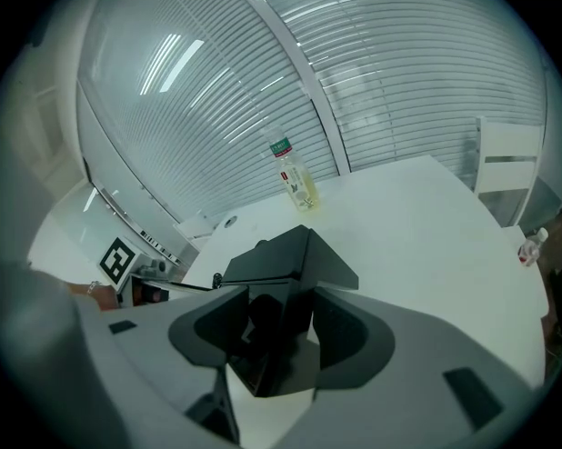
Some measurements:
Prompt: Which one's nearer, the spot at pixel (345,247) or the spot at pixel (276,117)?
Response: spot at pixel (345,247)

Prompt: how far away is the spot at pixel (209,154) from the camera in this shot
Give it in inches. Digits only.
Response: 18.7

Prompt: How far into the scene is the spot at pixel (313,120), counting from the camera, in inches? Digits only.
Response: 12.9

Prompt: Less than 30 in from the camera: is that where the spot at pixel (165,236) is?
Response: nope

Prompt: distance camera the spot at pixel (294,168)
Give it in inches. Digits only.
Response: 10.6

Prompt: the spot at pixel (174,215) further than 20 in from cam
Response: yep

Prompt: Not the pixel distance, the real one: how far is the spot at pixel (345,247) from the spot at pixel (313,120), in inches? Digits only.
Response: 13.9

